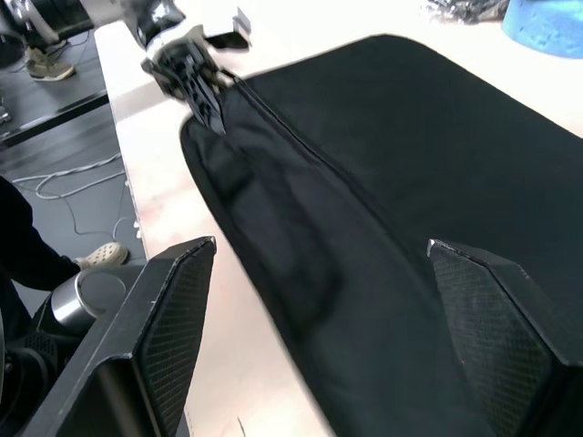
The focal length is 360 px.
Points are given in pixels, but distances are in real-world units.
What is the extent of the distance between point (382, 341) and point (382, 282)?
4.1cm

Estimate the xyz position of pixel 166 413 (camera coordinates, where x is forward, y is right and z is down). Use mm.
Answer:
(67, -24, 37)

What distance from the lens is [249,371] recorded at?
23.7cm

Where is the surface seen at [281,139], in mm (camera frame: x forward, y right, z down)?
(344, -10, -74)

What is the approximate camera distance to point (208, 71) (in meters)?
0.347

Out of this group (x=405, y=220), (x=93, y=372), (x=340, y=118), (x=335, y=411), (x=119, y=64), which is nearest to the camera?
(x=93, y=372)

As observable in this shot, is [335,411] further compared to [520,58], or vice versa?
[520,58]

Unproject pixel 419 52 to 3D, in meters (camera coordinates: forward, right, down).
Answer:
(0.418, 0.149, -0.194)

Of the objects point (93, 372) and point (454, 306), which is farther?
point (454, 306)

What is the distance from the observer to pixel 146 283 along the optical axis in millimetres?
72

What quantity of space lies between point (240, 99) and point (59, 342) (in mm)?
326

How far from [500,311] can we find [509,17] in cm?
47.9

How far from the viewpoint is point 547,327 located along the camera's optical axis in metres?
0.061

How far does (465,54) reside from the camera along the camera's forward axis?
412 millimetres

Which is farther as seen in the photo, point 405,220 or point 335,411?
point 405,220

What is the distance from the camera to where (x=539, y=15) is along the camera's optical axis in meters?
0.387

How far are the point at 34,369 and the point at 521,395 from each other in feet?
1.376

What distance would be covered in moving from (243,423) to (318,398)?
0.049 meters

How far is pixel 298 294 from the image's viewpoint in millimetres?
262

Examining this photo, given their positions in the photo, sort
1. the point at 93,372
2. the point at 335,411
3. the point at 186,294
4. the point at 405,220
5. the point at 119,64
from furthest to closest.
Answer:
1. the point at 119,64
2. the point at 405,220
3. the point at 335,411
4. the point at 186,294
5. the point at 93,372

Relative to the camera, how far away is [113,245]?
1.187 metres

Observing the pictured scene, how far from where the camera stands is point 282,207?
304 mm

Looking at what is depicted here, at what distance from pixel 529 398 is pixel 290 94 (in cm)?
37.0
